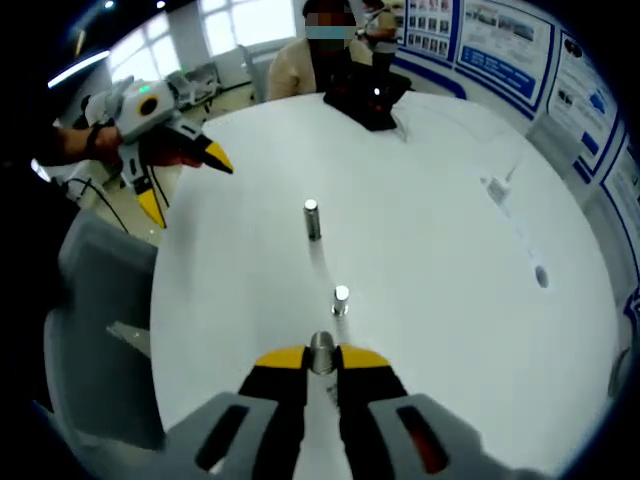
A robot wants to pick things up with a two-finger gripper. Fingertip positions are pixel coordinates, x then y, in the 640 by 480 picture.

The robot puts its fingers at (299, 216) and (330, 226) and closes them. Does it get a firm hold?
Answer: Yes

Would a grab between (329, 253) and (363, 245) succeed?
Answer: No

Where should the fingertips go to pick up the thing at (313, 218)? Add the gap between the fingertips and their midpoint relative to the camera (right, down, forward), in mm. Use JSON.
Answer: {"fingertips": [[296, 225], [329, 220]], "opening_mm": 37, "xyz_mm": [-12, -27, 234]}

